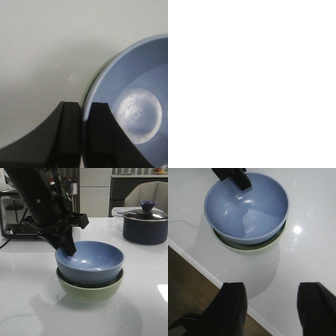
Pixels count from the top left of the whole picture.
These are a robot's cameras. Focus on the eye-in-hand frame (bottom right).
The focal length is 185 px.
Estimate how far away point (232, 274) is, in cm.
34.1
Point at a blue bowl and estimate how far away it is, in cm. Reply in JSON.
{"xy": [248, 210], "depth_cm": 37.1}
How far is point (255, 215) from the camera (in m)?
0.372
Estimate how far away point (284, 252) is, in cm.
36.0
